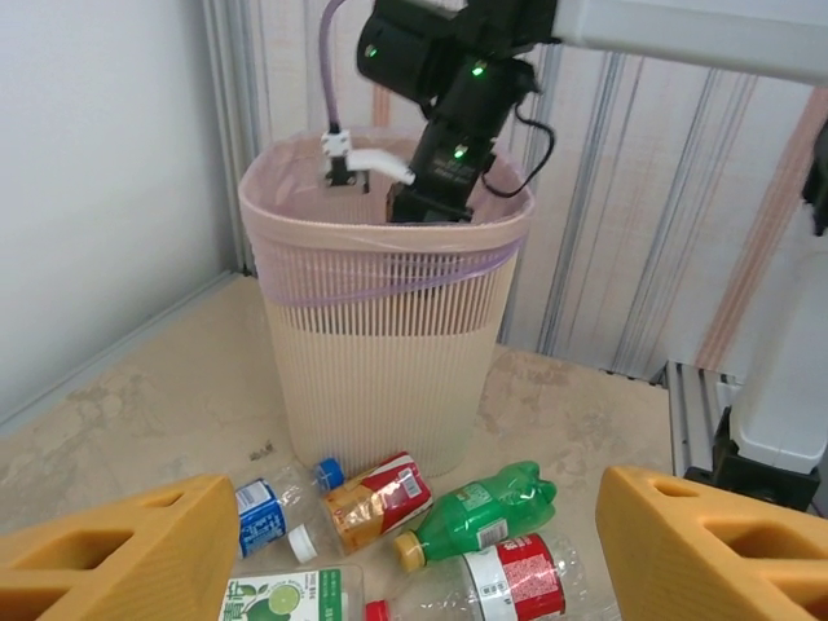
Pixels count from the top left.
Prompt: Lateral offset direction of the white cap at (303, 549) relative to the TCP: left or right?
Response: left

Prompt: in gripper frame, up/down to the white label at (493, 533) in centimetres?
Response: down: 29.8

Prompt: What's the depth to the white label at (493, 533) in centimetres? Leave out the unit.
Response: 43.8

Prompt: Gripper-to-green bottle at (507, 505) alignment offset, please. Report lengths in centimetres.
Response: right: 8.6, down: 28.6

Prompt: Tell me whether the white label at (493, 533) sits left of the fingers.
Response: no

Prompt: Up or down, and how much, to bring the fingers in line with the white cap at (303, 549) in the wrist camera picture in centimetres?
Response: down: 31.0

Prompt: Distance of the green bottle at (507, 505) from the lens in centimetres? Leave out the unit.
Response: 45.1

